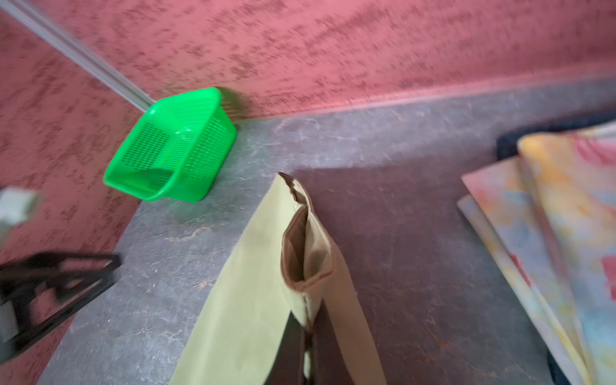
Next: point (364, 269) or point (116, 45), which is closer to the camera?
point (364, 269)
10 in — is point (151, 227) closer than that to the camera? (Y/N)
N
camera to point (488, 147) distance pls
10.2 in
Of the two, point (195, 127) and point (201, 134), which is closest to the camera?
point (201, 134)
